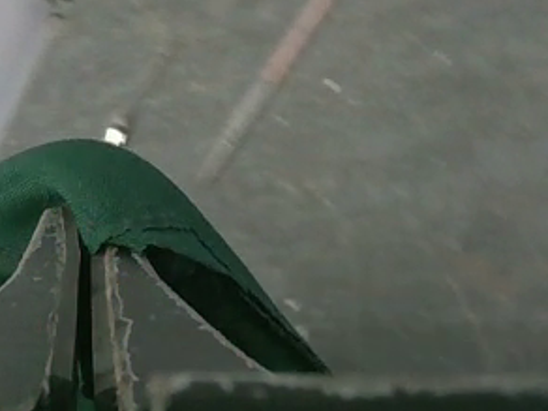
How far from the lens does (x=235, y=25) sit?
849 mm

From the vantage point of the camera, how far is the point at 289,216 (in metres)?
0.70

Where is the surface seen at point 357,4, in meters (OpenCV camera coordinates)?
(0.075, -0.187, 0.774)

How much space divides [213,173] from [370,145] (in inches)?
6.18

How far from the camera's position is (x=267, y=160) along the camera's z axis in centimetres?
74.3

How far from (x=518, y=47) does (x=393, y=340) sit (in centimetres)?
24.5

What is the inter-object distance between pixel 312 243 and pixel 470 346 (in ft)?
0.50

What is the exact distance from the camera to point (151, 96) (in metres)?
0.88

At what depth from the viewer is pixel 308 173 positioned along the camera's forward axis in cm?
71.4

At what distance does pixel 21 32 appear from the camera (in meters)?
1.09

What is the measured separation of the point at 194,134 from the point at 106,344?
2.402 feet

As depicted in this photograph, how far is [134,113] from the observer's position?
34.54 inches

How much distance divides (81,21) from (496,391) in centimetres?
104.6

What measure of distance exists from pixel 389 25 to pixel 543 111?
170 mm

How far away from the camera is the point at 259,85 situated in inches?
31.12

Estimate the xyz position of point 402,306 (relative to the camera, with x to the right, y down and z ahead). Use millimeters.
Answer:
(87, 70, 617)

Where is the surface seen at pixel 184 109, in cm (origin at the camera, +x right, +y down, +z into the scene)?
(-9.3, -9.9, 83.4)

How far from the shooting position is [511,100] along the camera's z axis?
647 millimetres
